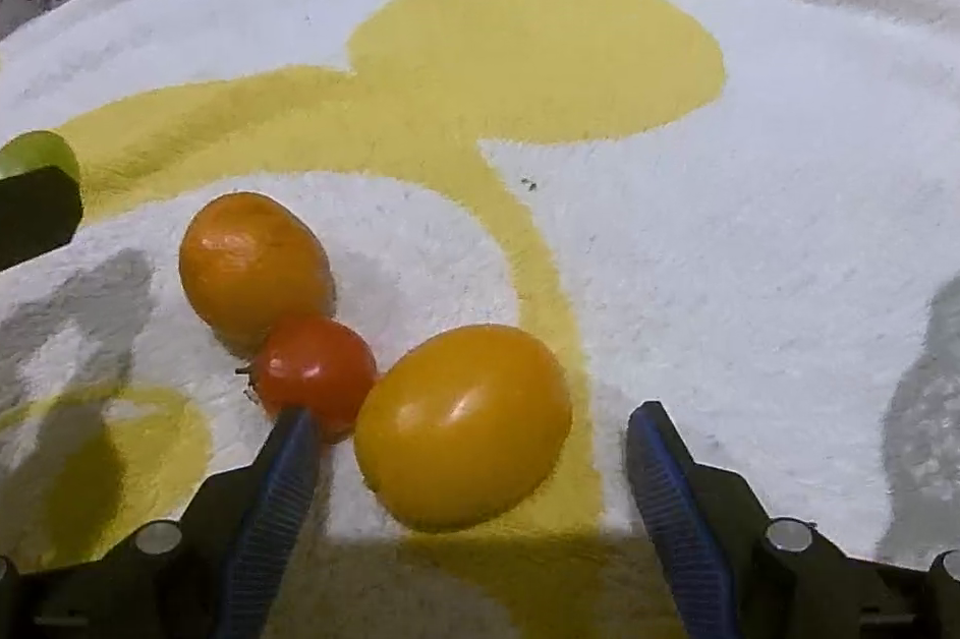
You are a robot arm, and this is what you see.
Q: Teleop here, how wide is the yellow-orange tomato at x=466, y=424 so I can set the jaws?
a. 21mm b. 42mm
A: b
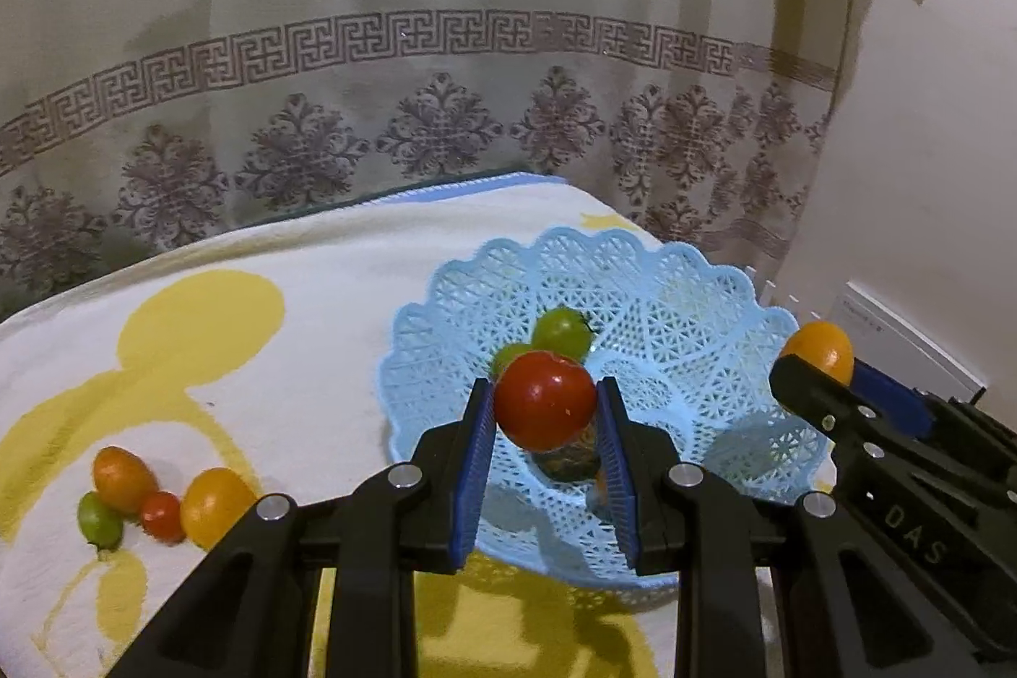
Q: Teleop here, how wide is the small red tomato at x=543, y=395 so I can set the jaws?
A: 27mm
